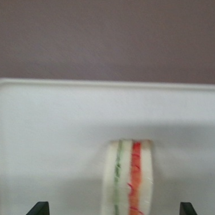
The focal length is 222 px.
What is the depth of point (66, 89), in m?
0.25
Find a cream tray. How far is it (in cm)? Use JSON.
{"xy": [45, 143], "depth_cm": 26.5}
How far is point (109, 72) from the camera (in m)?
0.25
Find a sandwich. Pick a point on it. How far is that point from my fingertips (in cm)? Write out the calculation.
Where the fingertips would meet: at (116, 205), depth ≈ 16.3 cm
Sandwich: at (128, 206), depth ≈ 22.1 cm
Ahead = object depth - fingertip depth = 22.1 - 16.3 = 5.8 cm
Right of the fingertips ≈ 0.8 cm
Down from the fingertips ≈ 1.9 cm
Straight-line distance = √(ahead² + right² + down²) = √(5.8² + 0.8² + 1.9²) = 6.2 cm
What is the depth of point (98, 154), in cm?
26.8
